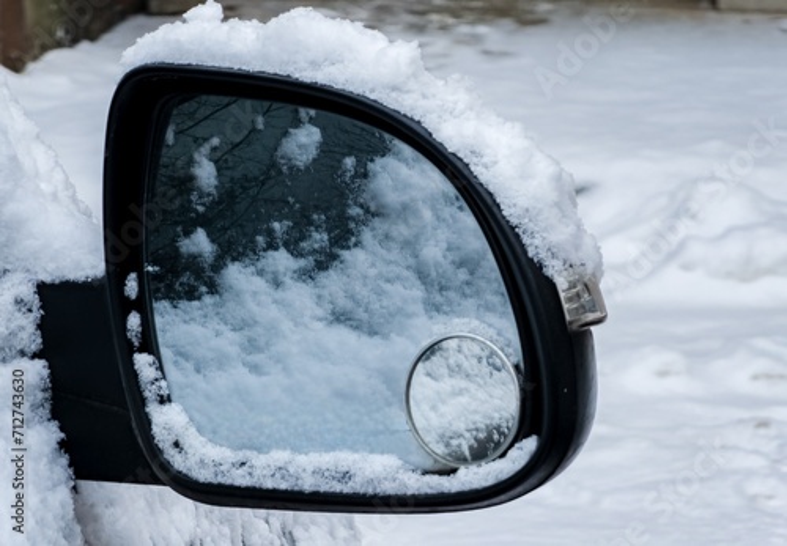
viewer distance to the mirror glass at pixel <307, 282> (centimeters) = 94.8
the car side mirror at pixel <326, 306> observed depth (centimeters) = 94.7
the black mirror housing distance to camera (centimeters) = 86.6
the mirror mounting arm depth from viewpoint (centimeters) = 95.6
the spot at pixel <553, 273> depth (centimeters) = 85.8
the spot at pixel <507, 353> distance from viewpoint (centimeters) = 88.9
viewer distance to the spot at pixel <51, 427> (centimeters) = 96.1
